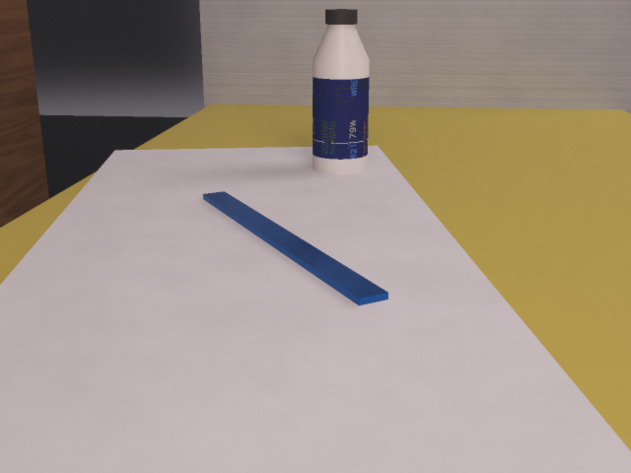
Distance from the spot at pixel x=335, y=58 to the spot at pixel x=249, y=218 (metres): 0.204
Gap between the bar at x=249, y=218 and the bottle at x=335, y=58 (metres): 0.120
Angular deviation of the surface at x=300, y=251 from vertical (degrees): 89
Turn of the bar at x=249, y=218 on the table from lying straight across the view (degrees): 62
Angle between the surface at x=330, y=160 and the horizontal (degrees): 89
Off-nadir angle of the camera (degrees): 72
